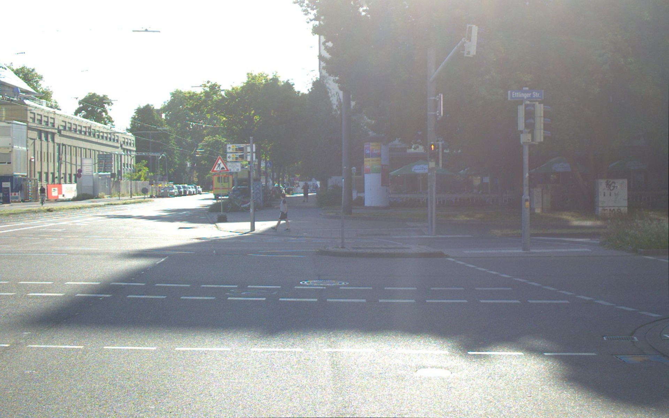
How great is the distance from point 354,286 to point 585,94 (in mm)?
26151

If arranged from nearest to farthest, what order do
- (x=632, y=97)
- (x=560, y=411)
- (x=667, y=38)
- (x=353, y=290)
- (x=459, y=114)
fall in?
1. (x=560, y=411)
2. (x=353, y=290)
3. (x=667, y=38)
4. (x=632, y=97)
5. (x=459, y=114)

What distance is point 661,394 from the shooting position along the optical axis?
948cm

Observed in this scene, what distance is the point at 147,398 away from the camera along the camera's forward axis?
8.96 meters

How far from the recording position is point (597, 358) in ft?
37.3

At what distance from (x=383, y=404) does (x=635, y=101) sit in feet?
128

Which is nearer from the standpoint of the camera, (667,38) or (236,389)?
(236,389)

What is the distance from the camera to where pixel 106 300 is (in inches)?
628

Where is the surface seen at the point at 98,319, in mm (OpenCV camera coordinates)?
(-2716, 1321, 13857)

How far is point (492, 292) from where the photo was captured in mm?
17788

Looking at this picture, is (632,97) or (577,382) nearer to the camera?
(577,382)

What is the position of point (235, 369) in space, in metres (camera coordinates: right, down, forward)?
(-0.84, 1.41, 10.28)

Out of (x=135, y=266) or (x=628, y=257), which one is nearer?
(x=135, y=266)

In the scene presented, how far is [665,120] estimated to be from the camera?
43313 millimetres

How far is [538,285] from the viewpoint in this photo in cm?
1881

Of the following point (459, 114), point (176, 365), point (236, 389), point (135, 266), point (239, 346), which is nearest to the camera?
point (236, 389)

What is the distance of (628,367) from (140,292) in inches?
327

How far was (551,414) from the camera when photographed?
863 cm

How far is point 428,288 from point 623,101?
31.9 meters

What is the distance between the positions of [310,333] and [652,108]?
109ft

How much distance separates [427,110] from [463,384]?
36172 millimetres

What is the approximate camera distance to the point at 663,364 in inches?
436

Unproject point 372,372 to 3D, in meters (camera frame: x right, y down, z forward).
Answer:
(0.35, 1.42, 10.21)
